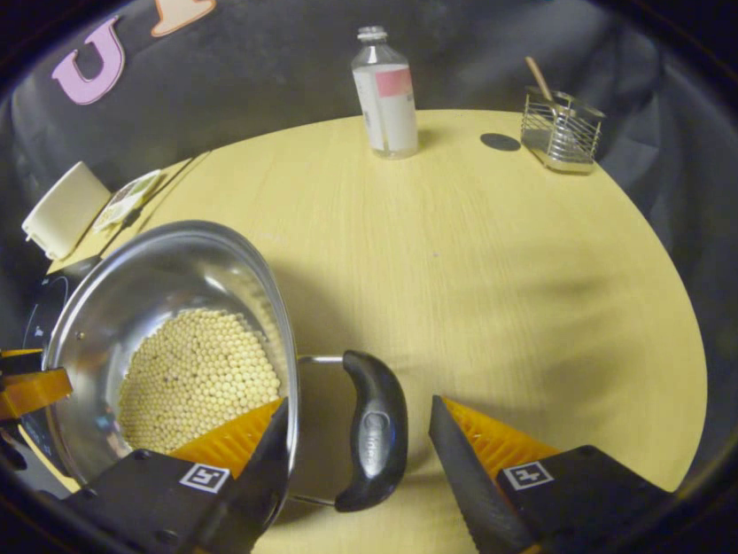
From the viewpoint of this photo, point [303, 346] is twenty centimetres away.
The estimated distance from point [254, 151] to point [529, 178] is forty-two centimetres.
In the real scene, point [307, 467] and point [454, 136] are separated by forty-four centimetres, point to point.
The distance of point [303, 346] from point [405, 138] is about twenty-eight centimetres.
